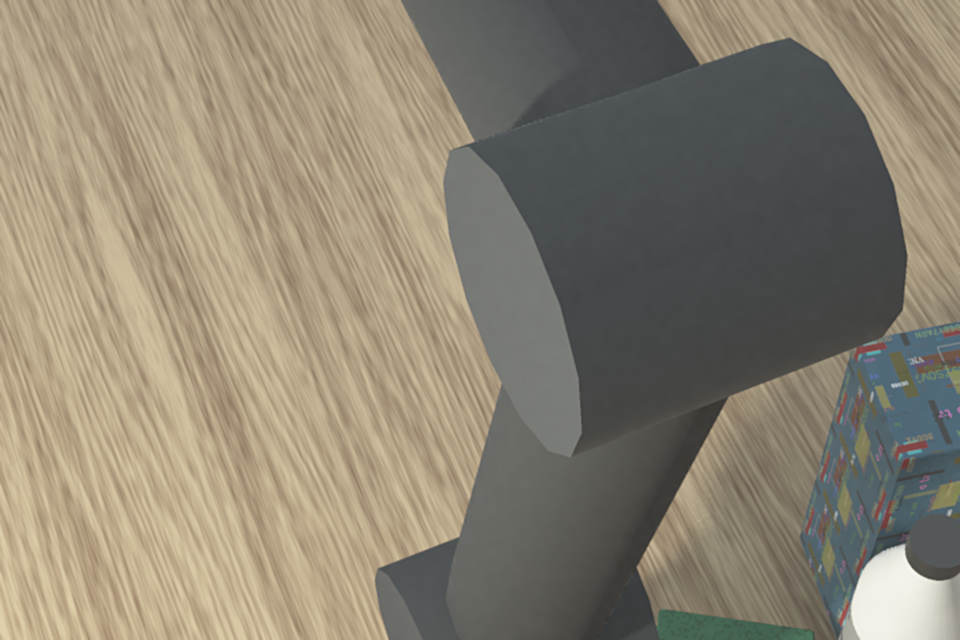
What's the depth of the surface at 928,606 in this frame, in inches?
41.2
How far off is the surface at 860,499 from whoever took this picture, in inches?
44.2
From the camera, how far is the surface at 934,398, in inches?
41.9
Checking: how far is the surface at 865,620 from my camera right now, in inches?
42.2
